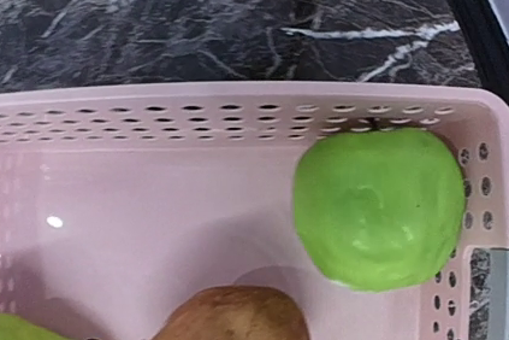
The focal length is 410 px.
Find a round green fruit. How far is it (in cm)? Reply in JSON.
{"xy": [379, 201], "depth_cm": 15.2}
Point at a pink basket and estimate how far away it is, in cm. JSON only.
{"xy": [96, 206], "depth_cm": 21.7}
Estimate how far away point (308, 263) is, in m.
0.220
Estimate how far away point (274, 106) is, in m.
0.163
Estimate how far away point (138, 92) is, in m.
0.145
